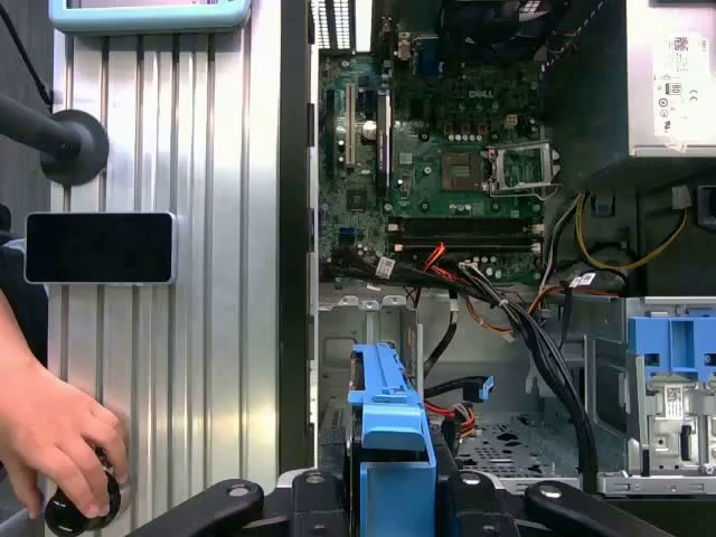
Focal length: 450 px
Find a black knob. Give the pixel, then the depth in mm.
[78, 503], 420 mm
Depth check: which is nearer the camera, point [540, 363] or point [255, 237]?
Point [540, 363]
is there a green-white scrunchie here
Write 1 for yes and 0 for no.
0
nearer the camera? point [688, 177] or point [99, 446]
Point [688, 177]
